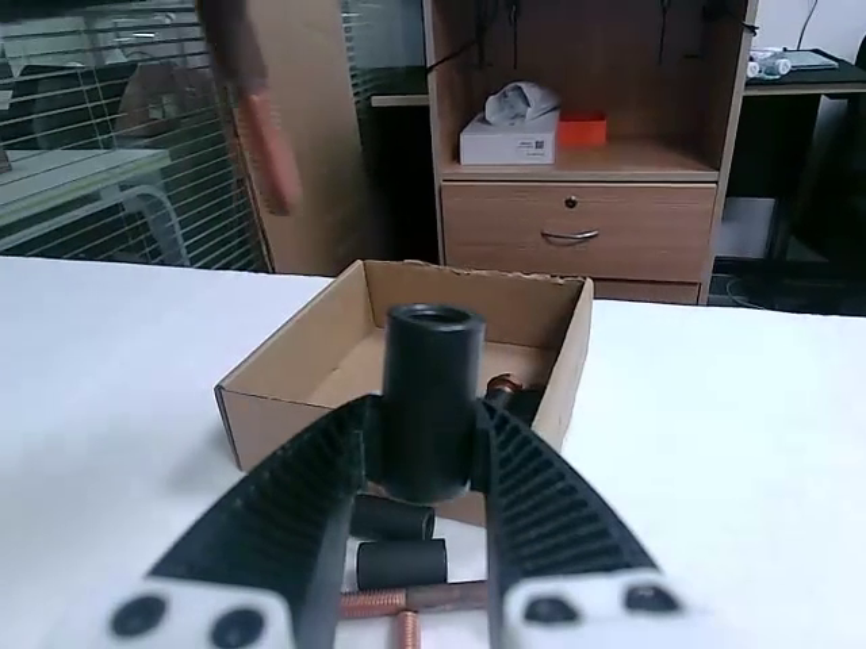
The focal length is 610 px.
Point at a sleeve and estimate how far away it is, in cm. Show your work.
Pixel: (433, 386)
Opposite edges: (414, 503), (439, 305)
Apparent size = sqrt((439 - 414)^2 + (503 - 305)^2) = 200 px
Actual size: about 4.0 cm
Depth = focal length * actual size / apparent size = 610 * 4.0 / 200 = 12.2 cm
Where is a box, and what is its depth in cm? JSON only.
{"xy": [291, 372], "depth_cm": 33.8}
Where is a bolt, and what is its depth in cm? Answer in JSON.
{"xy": [407, 603], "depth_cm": 22.7}
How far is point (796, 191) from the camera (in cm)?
163.0
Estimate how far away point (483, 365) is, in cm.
37.3
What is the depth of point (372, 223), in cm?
170.7
